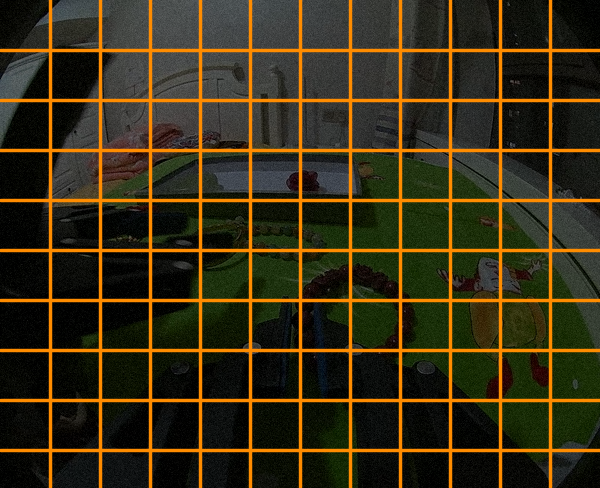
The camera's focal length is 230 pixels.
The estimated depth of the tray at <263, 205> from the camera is 232 mm.
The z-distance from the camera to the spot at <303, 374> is 108 mm.
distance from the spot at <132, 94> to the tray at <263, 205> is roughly 2322 mm
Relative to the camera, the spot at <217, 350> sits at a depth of 119 mm.
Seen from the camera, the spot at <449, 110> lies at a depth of 722 mm.
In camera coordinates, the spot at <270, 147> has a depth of 1394 mm.
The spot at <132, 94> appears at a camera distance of 1338 mm.
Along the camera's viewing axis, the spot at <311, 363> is 108 mm out.
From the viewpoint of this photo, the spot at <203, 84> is 1238 mm away.
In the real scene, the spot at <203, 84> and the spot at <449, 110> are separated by 1550 mm, point to point.
